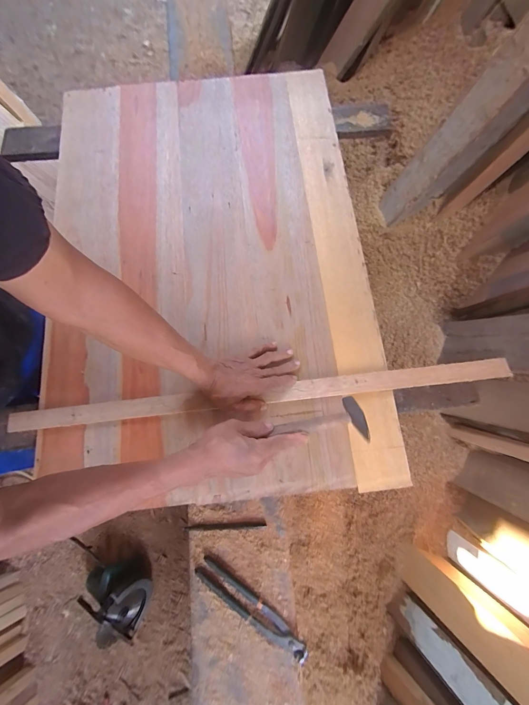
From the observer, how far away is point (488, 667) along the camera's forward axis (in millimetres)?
591

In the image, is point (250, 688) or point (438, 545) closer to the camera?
point (250, 688)

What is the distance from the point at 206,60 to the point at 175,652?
178.0 cm

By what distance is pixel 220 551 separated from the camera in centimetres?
51.8

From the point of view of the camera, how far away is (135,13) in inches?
65.03

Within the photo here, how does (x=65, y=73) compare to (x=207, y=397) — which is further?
(x=65, y=73)

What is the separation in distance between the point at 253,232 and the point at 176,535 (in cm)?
105.3

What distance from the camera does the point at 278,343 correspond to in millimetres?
563

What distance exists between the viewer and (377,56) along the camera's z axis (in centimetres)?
101.9

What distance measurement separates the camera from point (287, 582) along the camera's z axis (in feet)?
1.683

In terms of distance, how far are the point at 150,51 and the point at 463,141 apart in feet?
6.213

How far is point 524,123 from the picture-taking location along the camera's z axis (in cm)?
62.1

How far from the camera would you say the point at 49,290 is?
0.295 meters

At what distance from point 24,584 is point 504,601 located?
1441 mm

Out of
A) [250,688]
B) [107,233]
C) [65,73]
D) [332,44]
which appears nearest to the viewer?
[250,688]

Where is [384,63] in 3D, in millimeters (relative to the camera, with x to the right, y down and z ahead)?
(408, -985, 992)

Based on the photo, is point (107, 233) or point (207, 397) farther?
point (107, 233)

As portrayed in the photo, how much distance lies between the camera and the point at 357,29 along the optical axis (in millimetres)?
1064

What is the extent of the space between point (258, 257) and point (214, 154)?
0.279 m

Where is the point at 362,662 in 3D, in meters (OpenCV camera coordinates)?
(0.278, 0.877, 0.822)

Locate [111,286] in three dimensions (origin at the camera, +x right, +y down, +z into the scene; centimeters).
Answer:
(-18.4, -7.9, 35.1)

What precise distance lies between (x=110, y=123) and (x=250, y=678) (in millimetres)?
1136

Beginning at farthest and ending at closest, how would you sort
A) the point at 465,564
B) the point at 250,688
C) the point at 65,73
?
1. the point at 65,73
2. the point at 465,564
3. the point at 250,688
